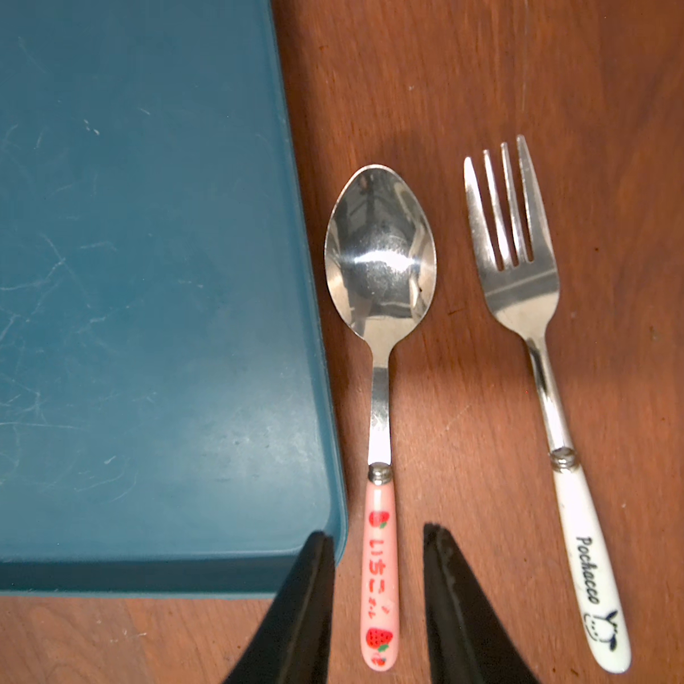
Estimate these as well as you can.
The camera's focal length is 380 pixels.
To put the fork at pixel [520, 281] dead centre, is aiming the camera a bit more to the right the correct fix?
yes

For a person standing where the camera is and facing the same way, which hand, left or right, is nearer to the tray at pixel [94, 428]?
left

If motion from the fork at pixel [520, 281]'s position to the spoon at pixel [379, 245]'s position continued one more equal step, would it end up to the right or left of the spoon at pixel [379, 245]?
left

